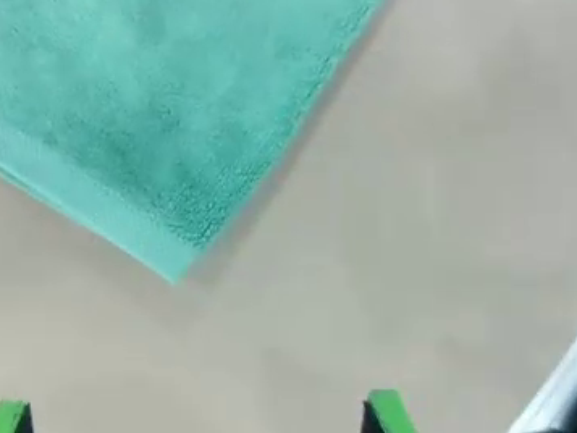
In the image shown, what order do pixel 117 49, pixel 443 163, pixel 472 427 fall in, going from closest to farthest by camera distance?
pixel 117 49, pixel 443 163, pixel 472 427

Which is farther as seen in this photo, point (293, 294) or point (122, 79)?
point (293, 294)

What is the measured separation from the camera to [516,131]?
318mm

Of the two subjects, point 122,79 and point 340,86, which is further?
point 340,86

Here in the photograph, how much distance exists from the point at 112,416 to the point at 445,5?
0.282 metres

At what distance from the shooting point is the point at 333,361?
1.039ft

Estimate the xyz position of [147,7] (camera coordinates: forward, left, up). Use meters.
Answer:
(0.256, 0.063, 0.098)

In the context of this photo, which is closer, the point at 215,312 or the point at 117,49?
the point at 117,49

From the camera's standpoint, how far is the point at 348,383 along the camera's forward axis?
0.322m

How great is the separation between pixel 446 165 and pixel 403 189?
1.14 inches

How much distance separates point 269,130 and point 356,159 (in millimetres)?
48

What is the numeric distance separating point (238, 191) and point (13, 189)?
0.109 metres

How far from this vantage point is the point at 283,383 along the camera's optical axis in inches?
12.29

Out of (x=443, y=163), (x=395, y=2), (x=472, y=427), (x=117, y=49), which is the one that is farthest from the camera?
(x=472, y=427)

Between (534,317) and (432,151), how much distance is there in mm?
131

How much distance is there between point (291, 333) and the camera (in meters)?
0.307

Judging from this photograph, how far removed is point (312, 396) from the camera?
31.8 centimetres

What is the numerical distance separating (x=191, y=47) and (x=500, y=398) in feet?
0.924

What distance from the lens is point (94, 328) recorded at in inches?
11.03

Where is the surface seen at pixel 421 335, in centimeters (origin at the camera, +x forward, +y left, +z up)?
(32.7, -7.7, -6.7)

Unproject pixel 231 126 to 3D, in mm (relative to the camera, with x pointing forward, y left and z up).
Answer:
(277, 26, 43)

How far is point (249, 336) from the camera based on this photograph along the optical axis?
0.989 ft

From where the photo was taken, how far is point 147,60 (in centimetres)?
26.1
